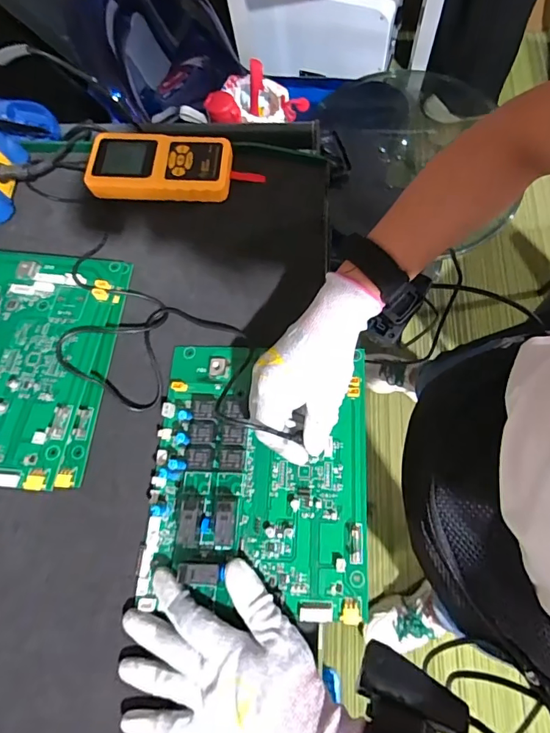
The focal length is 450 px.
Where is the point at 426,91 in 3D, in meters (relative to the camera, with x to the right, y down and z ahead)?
(0.463, -0.846, 1.212)

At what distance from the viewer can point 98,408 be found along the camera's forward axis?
0.43 meters

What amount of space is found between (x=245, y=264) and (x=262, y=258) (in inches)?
0.70

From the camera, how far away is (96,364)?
1.419ft

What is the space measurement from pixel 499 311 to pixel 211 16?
3.338ft

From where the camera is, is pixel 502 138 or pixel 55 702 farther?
pixel 55 702

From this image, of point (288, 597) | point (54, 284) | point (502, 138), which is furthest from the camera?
point (54, 284)

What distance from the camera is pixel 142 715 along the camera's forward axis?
0.37m

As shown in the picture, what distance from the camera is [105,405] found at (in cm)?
42.8

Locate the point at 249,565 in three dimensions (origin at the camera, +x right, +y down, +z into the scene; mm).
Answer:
(-15, 141, 378)

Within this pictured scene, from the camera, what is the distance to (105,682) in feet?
1.27

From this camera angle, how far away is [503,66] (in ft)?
3.54

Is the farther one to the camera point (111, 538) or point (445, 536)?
point (111, 538)

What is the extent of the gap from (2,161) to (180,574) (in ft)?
1.40

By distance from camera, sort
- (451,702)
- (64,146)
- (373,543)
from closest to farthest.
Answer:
(451,702) → (64,146) → (373,543)

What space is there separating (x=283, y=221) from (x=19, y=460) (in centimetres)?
30.5

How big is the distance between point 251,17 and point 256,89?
30.2 centimetres

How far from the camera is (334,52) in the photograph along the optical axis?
3.333 ft

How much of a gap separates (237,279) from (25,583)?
0.962 feet

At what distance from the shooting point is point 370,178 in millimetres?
872

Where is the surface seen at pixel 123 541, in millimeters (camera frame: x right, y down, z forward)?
(-116, 129, 404)

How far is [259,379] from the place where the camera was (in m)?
0.34

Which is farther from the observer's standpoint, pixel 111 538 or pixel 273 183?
pixel 273 183
